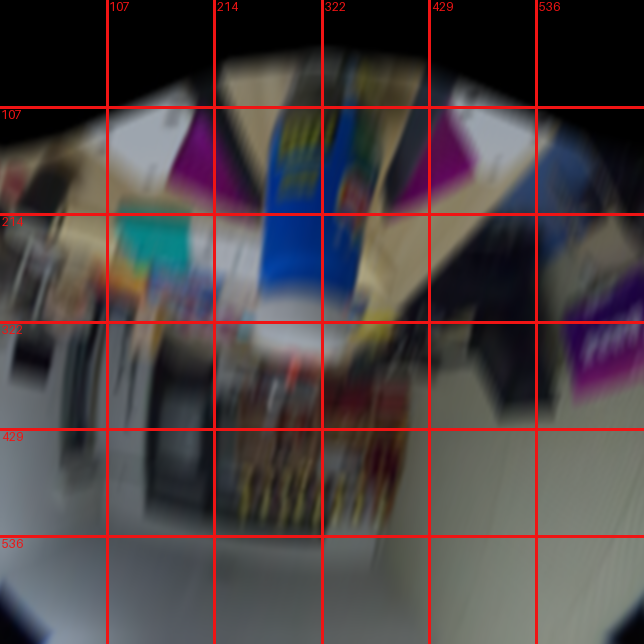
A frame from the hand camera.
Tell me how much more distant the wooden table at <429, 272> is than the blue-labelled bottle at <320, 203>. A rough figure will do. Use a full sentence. The range offset of the wooden table at <429, 272> beyond the blue-labelled bottle at <320, 203> is 0.4m.
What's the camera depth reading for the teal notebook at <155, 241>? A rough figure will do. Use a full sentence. The teal notebook at <155, 241> appears at a camera distance of 0.4m.
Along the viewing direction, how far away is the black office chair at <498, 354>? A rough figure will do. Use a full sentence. The range from the camera to the black office chair at <498, 354> is 1.3m.
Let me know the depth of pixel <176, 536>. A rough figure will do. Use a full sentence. The camera sees pixel <176, 536> at a depth of 2.7m.
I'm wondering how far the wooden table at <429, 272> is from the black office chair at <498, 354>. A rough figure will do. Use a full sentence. The actual distance between the black office chair at <498, 354> and the wooden table at <429, 272> is close to 1.1m.
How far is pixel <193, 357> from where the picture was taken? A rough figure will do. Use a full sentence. From the viewpoint of this photo, pixel <193, 357> is 2.9m away.
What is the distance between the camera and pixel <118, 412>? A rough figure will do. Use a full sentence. The camera is separated from pixel <118, 412> by 3.1m.
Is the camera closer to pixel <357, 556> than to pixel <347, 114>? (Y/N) N
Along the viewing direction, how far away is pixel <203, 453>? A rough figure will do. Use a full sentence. Pixel <203, 453> sits 3.2m from the camera.
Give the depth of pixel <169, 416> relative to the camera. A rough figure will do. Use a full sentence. Looking through the camera, pixel <169, 416> is about 3.2m away.
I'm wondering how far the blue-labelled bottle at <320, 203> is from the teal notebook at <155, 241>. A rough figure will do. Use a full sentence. The straight-line distance between the teal notebook at <155, 241> and the blue-labelled bottle at <320, 203> is 0.4m.
